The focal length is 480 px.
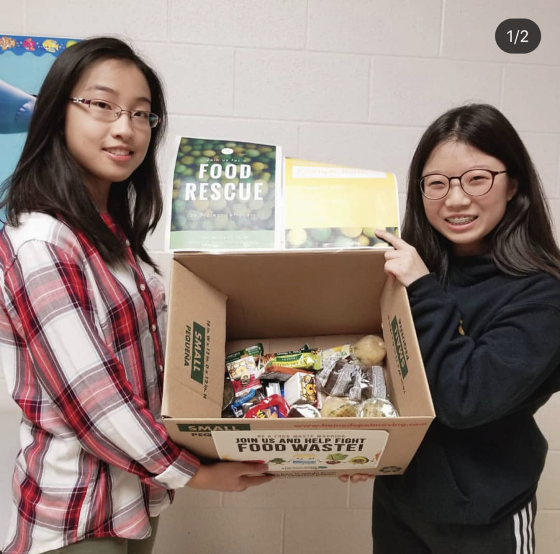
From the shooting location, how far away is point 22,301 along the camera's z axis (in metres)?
0.69

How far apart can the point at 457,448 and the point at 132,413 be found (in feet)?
1.77

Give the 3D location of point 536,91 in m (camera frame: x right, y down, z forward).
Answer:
(0.79, -0.57, 1.47)

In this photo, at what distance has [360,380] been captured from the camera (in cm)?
97

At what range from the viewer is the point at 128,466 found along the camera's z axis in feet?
2.38

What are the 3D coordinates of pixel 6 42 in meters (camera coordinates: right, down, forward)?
(-0.79, -0.68, 1.38)

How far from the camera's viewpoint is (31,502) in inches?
29.5

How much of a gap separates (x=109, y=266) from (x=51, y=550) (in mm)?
453

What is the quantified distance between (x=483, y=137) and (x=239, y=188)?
43 cm

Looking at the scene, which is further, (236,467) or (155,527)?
(155,527)

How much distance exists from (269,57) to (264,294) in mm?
794

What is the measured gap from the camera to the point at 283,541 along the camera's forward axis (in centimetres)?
159

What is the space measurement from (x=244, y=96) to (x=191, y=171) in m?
0.66

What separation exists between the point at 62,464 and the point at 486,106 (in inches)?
36.9

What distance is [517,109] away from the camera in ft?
4.84

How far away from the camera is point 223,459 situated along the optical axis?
2.61 feet

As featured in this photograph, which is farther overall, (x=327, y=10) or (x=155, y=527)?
(x=327, y=10)

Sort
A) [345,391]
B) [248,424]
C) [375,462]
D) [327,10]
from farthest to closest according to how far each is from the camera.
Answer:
[327,10], [345,391], [375,462], [248,424]

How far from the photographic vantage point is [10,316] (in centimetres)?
71

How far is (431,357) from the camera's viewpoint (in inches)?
29.5

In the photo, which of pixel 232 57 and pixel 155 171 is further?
pixel 232 57

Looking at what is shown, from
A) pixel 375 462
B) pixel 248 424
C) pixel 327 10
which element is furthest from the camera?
pixel 327 10

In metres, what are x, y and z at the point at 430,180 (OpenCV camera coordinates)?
(0.27, -0.17, 0.87)
